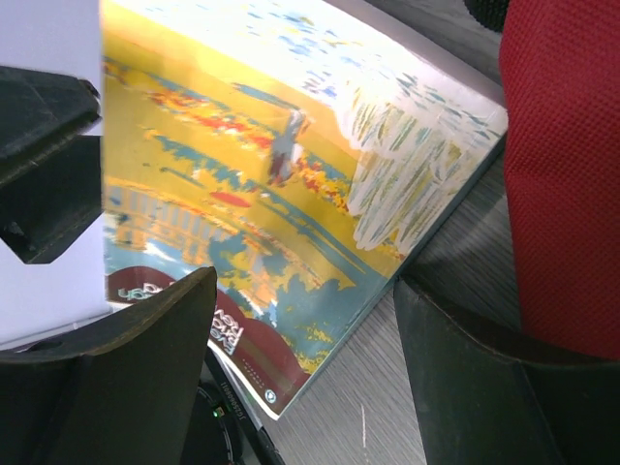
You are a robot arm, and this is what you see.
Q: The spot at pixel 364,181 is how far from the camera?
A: 11.9 centimeters
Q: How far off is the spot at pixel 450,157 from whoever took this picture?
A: 10.5 centimeters
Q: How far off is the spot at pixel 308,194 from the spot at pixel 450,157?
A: 4.9 centimeters
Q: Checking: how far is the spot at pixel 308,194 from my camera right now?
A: 13.2 centimeters
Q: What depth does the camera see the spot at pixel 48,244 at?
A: 16.7 centimeters
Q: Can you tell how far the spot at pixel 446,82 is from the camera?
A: 9.9 centimeters
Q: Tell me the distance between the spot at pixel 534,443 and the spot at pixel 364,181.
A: 7.9 centimeters
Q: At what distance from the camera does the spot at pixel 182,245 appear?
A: 17.2 centimeters
